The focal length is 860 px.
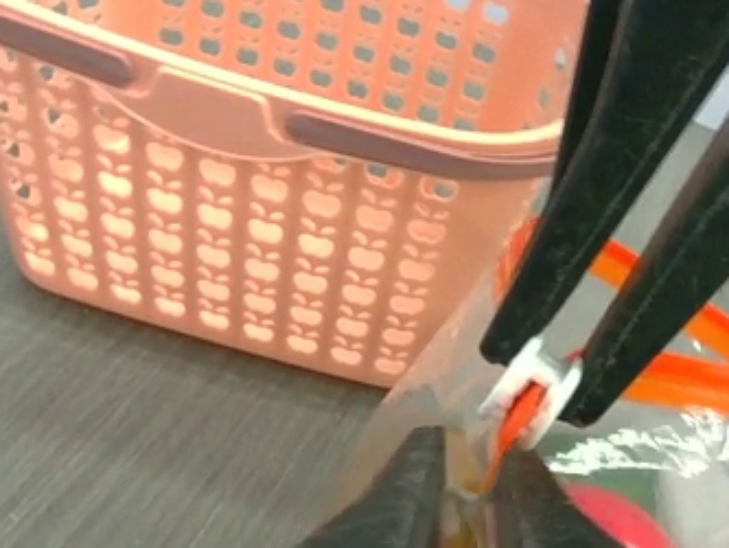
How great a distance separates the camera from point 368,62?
0.51m

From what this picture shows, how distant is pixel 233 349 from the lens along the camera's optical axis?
45.4 centimetres

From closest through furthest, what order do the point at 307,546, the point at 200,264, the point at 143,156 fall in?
the point at 307,546 < the point at 143,156 < the point at 200,264

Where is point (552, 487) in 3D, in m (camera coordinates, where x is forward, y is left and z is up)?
(0.111, -0.025, -0.028)

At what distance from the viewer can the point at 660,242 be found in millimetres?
111

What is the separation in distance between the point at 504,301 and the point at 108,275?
0.34 meters

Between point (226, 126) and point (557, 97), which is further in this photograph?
point (557, 97)

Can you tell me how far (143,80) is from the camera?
33.2 centimetres

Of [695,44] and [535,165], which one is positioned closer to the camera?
[695,44]

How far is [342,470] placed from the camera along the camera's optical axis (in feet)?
1.34

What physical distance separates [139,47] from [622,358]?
0.26m

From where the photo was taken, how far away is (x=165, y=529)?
1.219 feet

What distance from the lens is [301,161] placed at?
348 millimetres

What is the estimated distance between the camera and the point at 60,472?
1.264 ft

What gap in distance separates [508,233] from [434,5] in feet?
0.57

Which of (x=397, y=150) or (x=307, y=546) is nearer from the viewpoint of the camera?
(x=307, y=546)

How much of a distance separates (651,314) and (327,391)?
343mm

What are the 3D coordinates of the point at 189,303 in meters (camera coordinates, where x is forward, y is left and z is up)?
(0.424, 0.082, -0.015)

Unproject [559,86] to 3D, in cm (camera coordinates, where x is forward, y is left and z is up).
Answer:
(43.7, -9.9, 9.5)

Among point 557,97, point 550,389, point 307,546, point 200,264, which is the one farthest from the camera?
point 557,97

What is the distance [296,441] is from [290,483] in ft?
0.08

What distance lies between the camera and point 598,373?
0.12 metres

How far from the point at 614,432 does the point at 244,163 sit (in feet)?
0.73
